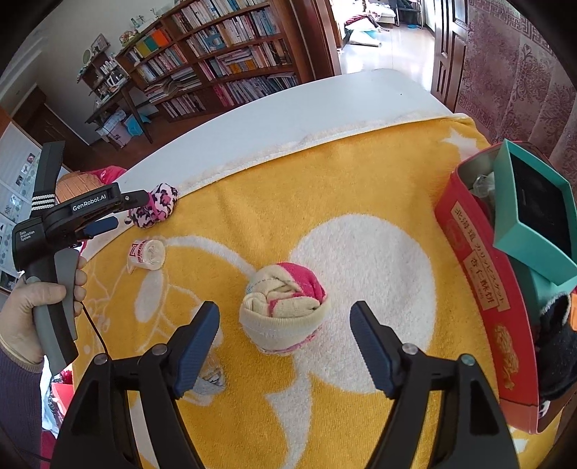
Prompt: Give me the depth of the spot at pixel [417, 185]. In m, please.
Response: 0.187 m, roughly.

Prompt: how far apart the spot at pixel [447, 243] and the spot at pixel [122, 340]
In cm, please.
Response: I get 39.3 cm.

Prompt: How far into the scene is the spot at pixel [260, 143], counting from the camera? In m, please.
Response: 0.282 m, roughly.

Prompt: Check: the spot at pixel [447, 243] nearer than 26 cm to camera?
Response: yes

